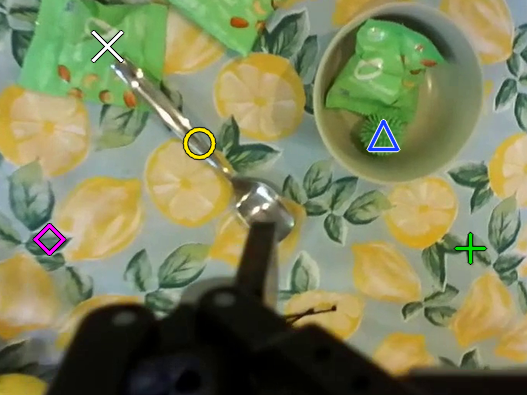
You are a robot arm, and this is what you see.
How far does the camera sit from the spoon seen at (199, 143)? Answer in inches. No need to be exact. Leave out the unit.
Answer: 19
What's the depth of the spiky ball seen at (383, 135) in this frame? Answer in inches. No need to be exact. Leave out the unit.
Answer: 19
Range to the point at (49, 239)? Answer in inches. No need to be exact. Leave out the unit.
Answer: 20
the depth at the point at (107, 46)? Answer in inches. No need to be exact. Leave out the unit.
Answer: 18
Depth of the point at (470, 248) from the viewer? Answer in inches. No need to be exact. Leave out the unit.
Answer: 22
